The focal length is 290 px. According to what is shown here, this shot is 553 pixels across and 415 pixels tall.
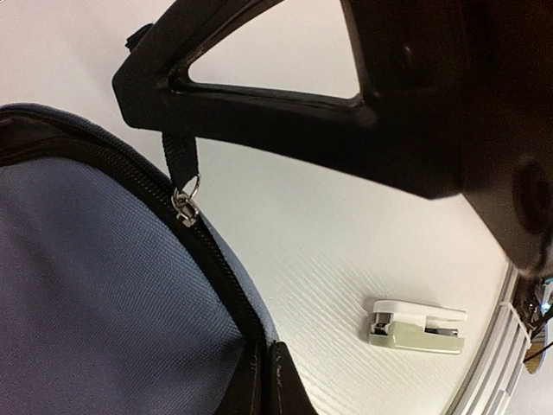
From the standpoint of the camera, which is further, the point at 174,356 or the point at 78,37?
the point at 78,37

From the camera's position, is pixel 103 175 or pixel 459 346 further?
pixel 459 346

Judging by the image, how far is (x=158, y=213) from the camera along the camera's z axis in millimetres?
109

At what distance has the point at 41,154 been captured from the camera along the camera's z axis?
124mm

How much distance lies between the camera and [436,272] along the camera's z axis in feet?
0.827

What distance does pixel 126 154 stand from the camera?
10.6 centimetres

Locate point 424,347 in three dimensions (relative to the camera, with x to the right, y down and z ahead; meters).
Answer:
(0.125, 0.117, 0.194)

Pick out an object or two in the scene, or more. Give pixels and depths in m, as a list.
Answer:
- black zip-pull strap (179, 152): 0.083 m
- metal slider (186, 206): 0.103 m

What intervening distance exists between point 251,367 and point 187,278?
4.8 centimetres

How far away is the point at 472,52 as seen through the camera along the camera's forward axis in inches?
1.09

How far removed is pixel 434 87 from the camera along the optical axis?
0.034 m

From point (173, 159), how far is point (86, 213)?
70 mm

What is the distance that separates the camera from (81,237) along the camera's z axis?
0.403 ft

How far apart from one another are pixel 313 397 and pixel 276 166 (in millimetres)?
182

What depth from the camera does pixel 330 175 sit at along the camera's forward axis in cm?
25.0

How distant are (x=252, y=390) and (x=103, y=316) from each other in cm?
9.3

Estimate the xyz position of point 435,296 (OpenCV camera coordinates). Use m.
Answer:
(0.160, 0.090, 0.243)

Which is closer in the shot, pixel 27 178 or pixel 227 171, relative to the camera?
pixel 27 178
